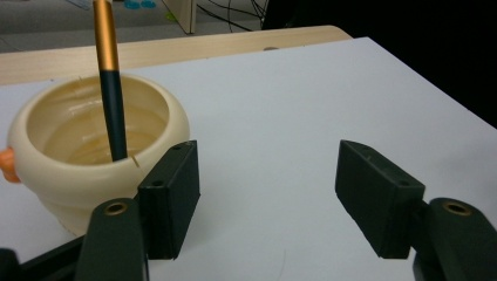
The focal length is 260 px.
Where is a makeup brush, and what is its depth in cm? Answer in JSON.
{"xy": [110, 82], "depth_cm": 16.7}
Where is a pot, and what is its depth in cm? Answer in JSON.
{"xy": [94, 153], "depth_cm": 20.8}
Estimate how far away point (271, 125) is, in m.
0.33
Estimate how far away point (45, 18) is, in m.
1.50
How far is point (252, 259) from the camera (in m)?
0.22
